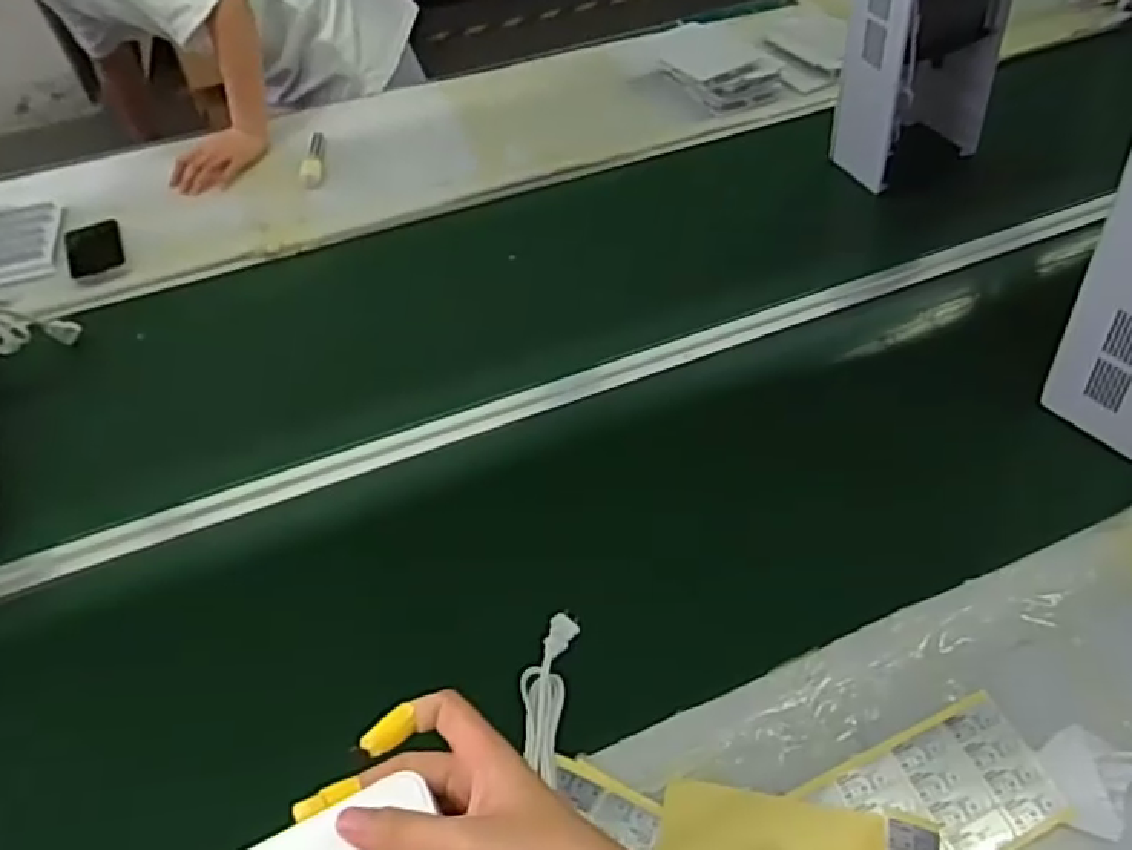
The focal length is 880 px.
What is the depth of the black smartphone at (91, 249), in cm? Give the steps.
Opposite edges: (65, 256), (122, 242)
True span across the view ≈ 8.1 cm
Span in pixels = √((122 - 65)² + (256 - 242)²) = 59 px
Depth = focal length · true span / span in pixels = 880 · 8.1 / 59 = 120.8 cm
